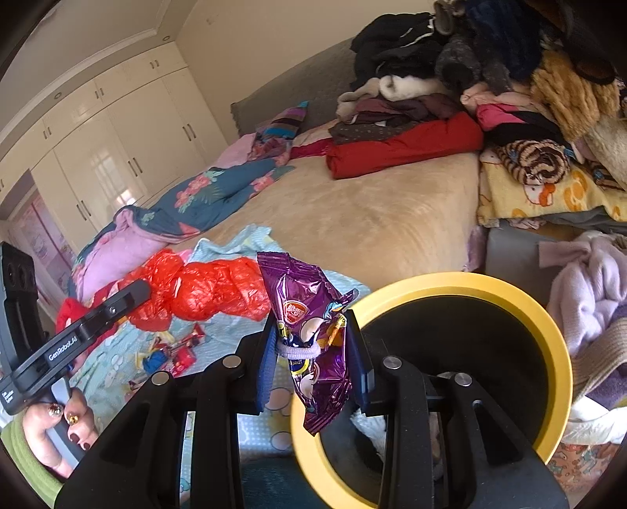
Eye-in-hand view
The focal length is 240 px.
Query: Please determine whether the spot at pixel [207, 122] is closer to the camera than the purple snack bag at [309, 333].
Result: No
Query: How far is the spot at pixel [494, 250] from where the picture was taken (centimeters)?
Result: Approximately 53.8 cm
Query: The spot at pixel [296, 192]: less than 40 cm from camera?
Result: No
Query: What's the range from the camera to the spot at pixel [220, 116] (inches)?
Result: Approximately 98.1 in
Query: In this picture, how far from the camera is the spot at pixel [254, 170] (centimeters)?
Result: Approximately 107.3 cm
